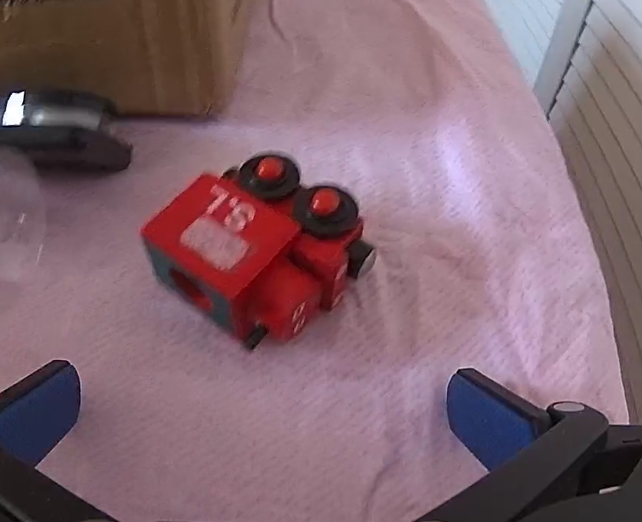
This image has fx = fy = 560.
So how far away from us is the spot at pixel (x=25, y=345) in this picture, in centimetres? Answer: 15.9 cm.
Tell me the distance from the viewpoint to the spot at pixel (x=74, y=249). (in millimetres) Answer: 182 mm.
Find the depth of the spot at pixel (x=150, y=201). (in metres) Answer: 0.198 m.
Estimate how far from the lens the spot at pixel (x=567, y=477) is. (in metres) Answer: 0.074 m.
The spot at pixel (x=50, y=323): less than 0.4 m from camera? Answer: Yes.
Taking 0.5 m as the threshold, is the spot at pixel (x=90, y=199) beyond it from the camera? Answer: No.
